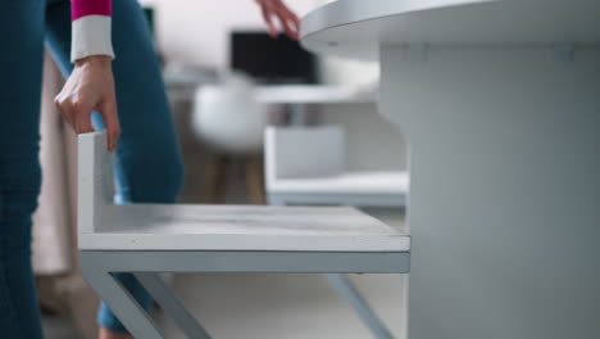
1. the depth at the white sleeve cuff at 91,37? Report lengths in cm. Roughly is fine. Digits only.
165
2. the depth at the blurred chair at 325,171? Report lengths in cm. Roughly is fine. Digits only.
288
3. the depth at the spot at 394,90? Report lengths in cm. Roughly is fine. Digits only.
187
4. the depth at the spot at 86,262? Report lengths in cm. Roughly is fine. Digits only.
148
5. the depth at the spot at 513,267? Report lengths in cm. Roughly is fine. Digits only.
185
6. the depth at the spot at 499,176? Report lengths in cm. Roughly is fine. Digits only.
184
